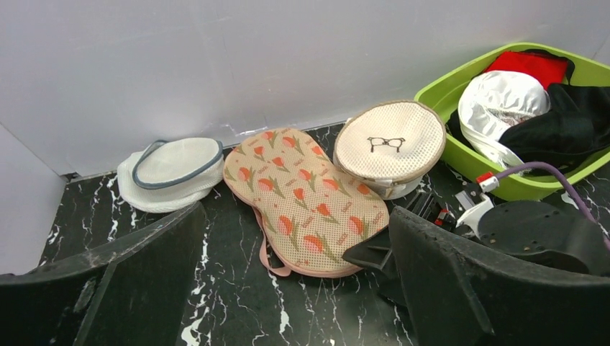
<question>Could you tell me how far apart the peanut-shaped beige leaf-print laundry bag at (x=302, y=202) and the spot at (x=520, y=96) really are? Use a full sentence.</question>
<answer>The spot at (x=520, y=96) lies at a distance from the peanut-shaped beige leaf-print laundry bag at (x=302, y=202) of about 16.5 inches.</answer>
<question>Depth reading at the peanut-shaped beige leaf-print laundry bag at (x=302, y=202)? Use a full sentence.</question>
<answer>The depth at the peanut-shaped beige leaf-print laundry bag at (x=302, y=202) is 18.2 inches.</answer>
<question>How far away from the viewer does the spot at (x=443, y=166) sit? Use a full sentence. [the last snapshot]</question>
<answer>The distance from the camera to the spot at (x=443, y=166) is 21.7 inches.</answer>
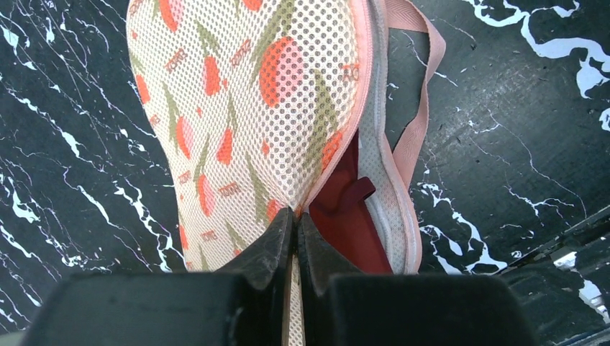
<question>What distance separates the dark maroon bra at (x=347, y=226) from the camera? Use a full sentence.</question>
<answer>In this image, the depth of the dark maroon bra at (x=347, y=226) is roughly 8.2 inches.</answer>
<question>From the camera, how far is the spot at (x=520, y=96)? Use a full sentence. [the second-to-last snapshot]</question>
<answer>The z-distance from the camera to the spot at (x=520, y=96) is 20.7 inches.</answer>
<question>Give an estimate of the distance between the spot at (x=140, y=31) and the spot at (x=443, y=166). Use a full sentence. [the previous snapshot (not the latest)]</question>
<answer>The actual distance between the spot at (x=140, y=31) and the spot at (x=443, y=166) is close to 21.6 inches.</answer>
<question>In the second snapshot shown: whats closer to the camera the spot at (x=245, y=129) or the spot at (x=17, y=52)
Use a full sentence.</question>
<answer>Of the spot at (x=17, y=52) and the spot at (x=245, y=129), the one nearer the lens is the spot at (x=245, y=129).</answer>
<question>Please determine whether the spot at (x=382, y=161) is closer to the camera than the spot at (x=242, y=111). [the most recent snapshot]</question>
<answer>No</answer>
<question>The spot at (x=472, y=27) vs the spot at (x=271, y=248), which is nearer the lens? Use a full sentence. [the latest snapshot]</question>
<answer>For the spot at (x=472, y=27) versus the spot at (x=271, y=248), closer to the camera is the spot at (x=271, y=248).</answer>
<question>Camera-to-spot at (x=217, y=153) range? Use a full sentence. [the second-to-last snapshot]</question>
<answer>The estimated depth of the spot at (x=217, y=153) from the camera is 21.8 inches.</answer>
